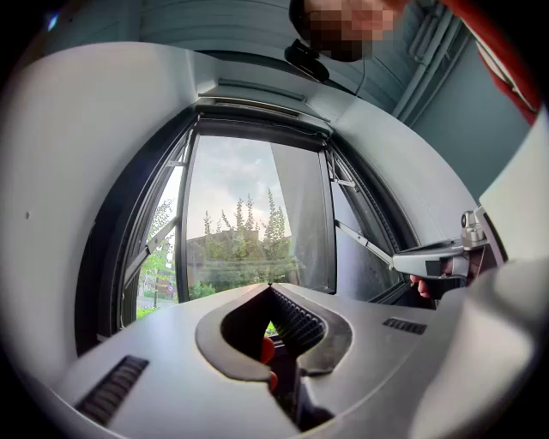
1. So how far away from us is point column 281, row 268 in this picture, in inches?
Depth: 20.7 inches.
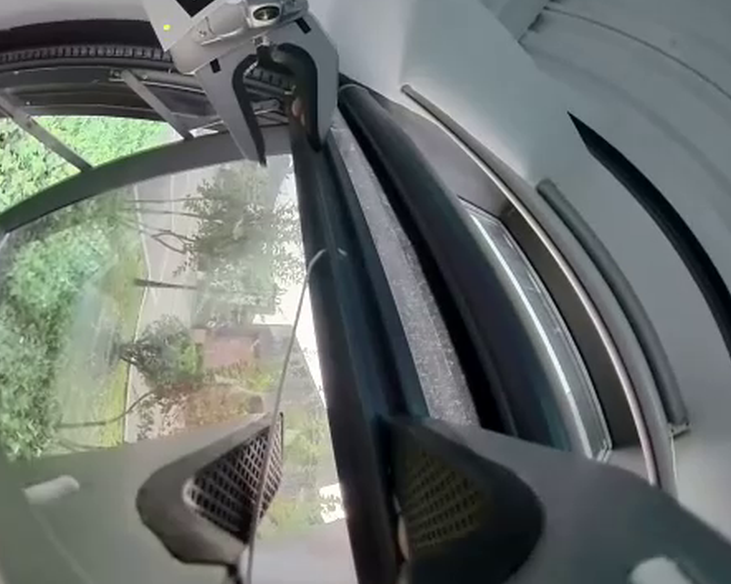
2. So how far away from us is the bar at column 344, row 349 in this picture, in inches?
Depth: 4.3 inches.
